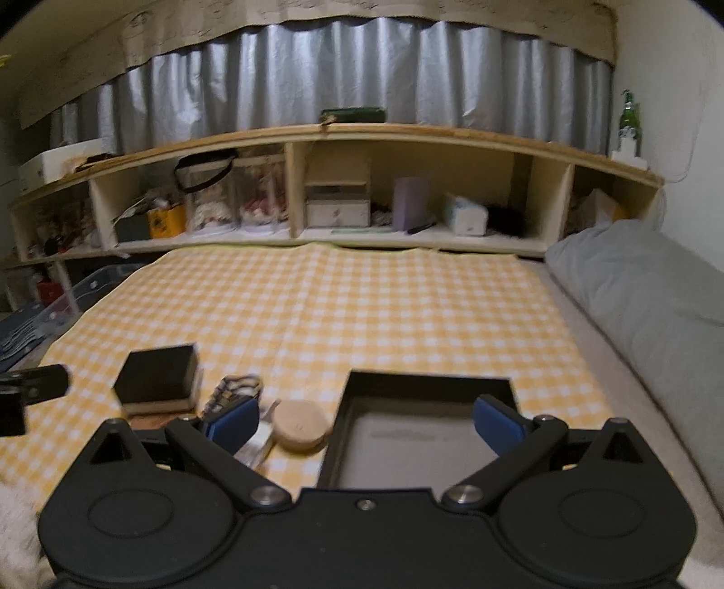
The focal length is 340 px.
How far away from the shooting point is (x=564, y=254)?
69.1cm

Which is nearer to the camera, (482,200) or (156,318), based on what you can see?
(156,318)

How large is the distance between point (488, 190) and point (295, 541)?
1.08 m

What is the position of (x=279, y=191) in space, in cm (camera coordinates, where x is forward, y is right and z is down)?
(82.6, -23.4, -32.2)

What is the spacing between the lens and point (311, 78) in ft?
2.83

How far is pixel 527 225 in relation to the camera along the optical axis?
0.93 metres

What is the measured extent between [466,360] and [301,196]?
59.8 centimetres

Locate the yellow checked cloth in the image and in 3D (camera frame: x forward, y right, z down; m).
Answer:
[362, 299], at (0.642, -0.012, -0.028)

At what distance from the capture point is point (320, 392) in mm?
453

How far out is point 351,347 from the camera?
53.1 cm

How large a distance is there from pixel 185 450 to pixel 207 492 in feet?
0.07

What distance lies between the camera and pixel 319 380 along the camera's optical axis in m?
0.47

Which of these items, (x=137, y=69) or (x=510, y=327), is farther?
(x=137, y=69)

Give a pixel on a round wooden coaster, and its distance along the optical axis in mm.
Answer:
(302, 425), 374 mm

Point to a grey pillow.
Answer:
(643, 290)

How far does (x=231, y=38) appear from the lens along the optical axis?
2.576 feet

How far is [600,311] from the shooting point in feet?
1.78

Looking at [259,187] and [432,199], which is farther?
[432,199]

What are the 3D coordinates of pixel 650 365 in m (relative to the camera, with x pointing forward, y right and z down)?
(0.404, 0.460, 0.083)

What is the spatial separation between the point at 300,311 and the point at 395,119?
71.4 centimetres
